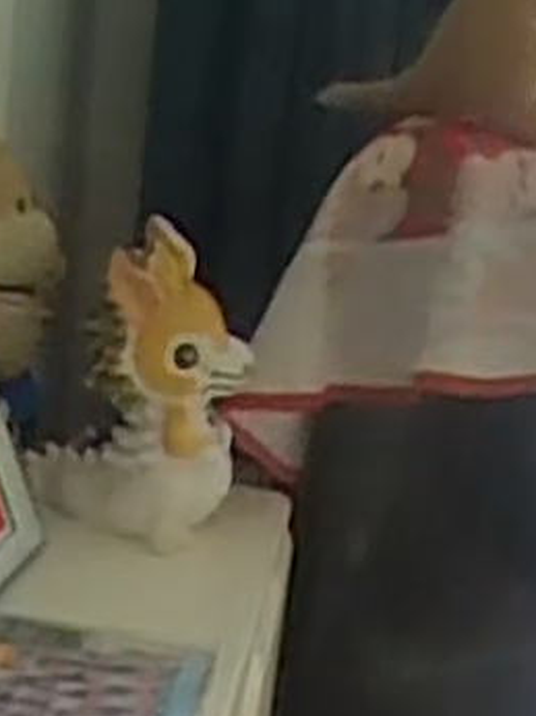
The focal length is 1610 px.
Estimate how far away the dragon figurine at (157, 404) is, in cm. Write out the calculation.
Opposite edges: (171, 223), (46, 509)
Actual size ≈ 24.3 cm
Size in pixels = √((171 − 46)² + (509 − 223)²) = 312 px
Distance from the camera = focal length × actual size ÷ size in pixels = 1610 × 24.3 ÷ 312 = 125.4 cm
